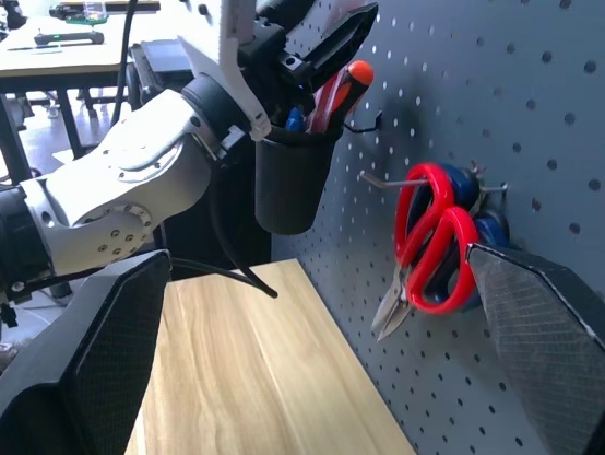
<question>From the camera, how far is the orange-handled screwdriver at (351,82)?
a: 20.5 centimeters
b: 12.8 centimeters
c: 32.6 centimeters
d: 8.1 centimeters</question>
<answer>c</answer>
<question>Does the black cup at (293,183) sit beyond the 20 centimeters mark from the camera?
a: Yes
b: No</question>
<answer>a</answer>
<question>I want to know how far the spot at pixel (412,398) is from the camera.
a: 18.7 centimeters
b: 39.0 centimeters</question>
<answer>b</answer>
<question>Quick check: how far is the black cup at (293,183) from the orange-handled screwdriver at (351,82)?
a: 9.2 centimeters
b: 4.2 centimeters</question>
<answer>a</answer>
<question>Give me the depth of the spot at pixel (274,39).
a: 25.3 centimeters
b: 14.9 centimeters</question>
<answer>a</answer>
